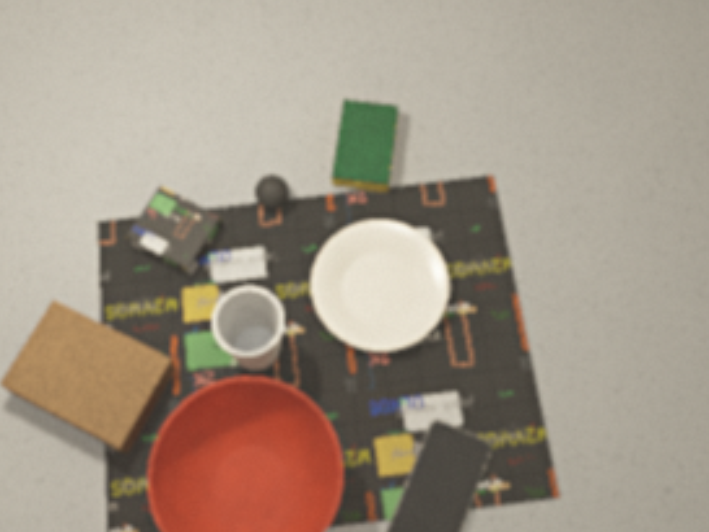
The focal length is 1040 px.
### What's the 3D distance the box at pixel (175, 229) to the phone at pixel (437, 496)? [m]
0.42m

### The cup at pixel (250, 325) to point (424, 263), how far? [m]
0.22m

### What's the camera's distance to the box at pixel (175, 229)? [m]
1.23m

